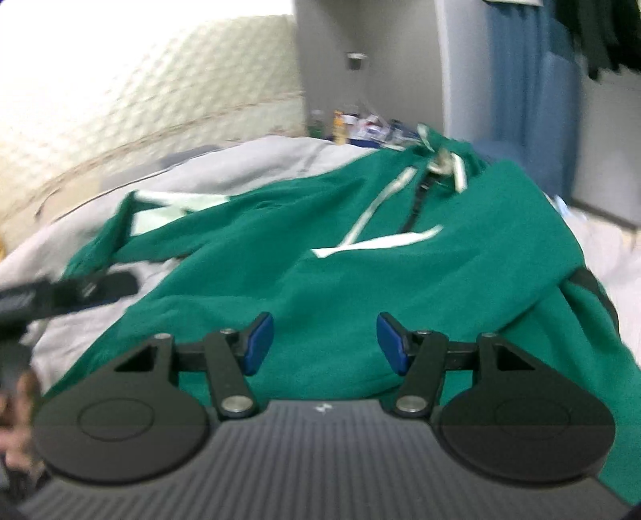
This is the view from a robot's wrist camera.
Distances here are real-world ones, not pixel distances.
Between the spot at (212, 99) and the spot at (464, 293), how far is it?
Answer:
1150 mm.
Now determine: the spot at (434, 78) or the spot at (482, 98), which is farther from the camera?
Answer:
The spot at (482, 98).
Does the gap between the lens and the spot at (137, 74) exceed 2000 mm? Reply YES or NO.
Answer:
NO.
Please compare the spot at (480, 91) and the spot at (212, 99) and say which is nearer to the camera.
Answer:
The spot at (212, 99).
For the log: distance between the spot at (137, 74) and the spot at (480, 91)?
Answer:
1661 mm.
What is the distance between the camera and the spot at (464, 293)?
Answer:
231 mm.
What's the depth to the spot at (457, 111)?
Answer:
1223 mm.
